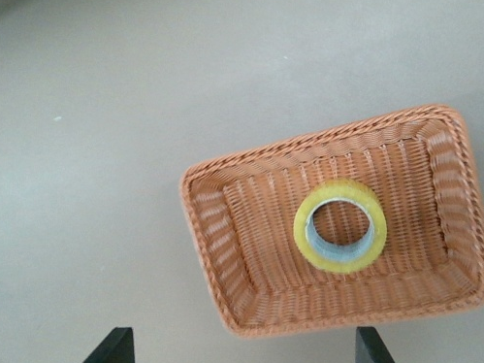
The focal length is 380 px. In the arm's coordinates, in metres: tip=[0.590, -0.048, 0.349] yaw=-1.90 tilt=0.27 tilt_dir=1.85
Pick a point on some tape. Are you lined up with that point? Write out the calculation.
Tape: pixel (341, 225)
Spot straight below the gripper: (321, 176)
Offset right in the image ≈ 0.028 m
Offset up in the image ≈ -0.067 m
Image right, in the arm's axes = (cos(yaw), sin(yaw)) = (cos(-1.90), sin(-1.90)) = (-0.323, -0.946)
Image up, in the arm's axes = (-sin(yaw), cos(yaw)) = (0.946, -0.323)
Move = offset right * image right + offset up * image up = 0.028 * (-0.323, -0.946) + (-0.067) * (0.946, -0.323) = (-0.072, -0.005) m
New position = tip + move = (0.590, -0.048) + (-0.072, -0.005) = (0.518, -0.053) m
Length of the move = sqrt((-0.072)^2 + (-0.005)^2) = 0.072 m
Lined up (within 0.02 m)? 0.072 >= 0.02, so no
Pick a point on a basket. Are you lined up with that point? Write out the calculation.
Basket: pixel (210, 238)
Spot straight below the gripper: (321, 176)
Offset right in the image ≈ -0.142 m
Offset up in the image ≈ -0.079 m
Image right, in the arm's axes = (cos(yaw), sin(yaw)) = (cos(-1.90), sin(-1.90)) = (-0.323, -0.946)
Image up, in the arm's axes = (-sin(yaw), cos(yaw)) = (0.946, -0.323)
Move = offset right * image right + offset up * image up = -0.142 * (-0.323, -0.946) + (-0.079) * (0.946, -0.323) = (-0.029, 0.160) m
New position = tip + move = (0.590, -0.048) + (-0.029, 0.160) = (0.561, 0.112) m
Length of the move = sqrt((-0.029)^2 + 0.160^2) = 0.163 m
Lined up (within 0.02 m)? 0.163 >= 0.02, so no
